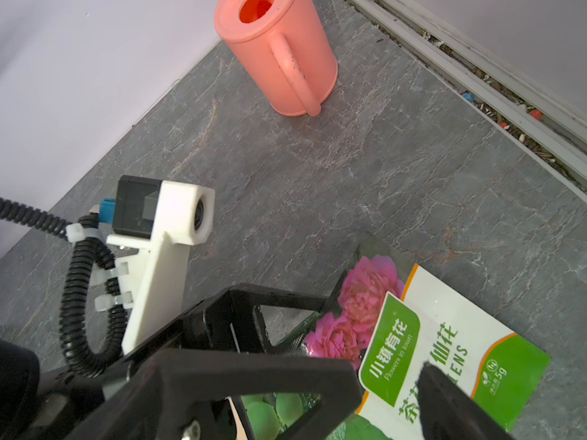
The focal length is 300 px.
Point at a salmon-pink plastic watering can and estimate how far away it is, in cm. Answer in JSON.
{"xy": [268, 25], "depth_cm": 26.0}
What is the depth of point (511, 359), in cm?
19.9
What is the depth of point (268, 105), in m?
0.393
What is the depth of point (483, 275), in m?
0.233
